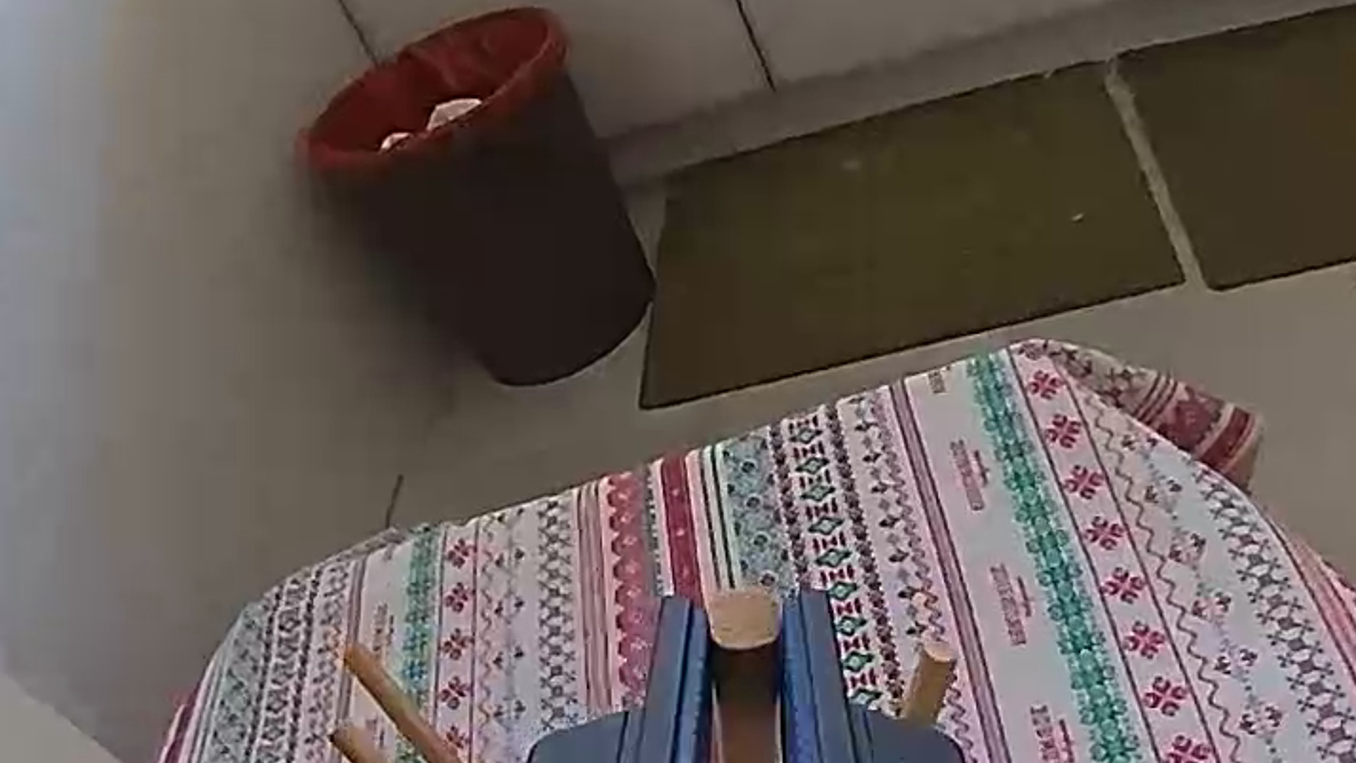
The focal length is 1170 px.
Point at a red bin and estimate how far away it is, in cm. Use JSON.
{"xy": [498, 213], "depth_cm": 100.2}
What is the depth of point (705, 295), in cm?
114.4
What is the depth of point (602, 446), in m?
1.036
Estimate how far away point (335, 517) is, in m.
0.971
